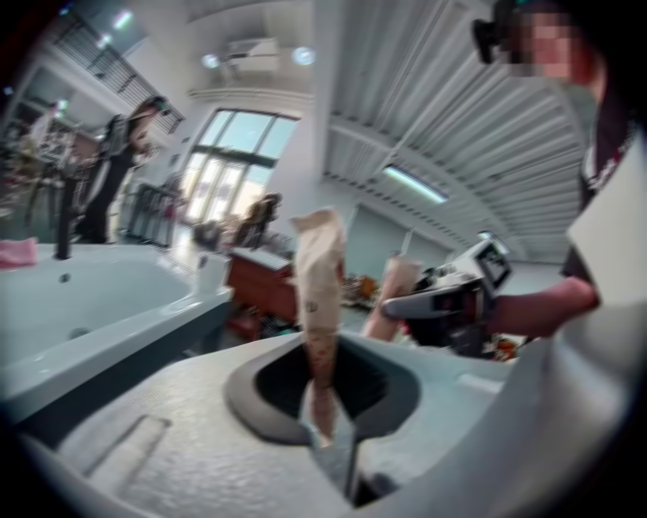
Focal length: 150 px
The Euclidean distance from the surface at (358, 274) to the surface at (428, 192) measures 2.51 m.
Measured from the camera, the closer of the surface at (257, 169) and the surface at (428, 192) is the surface at (428, 192).
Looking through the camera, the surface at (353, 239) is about 3.85 m away.
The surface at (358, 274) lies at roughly 3.91 m from the camera.
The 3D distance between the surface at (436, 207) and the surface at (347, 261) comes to 2.51 m.
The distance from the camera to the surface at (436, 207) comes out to 2.92 m.
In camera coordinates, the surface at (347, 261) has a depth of 3.88 m.
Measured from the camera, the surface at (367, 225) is 3.85 m away.
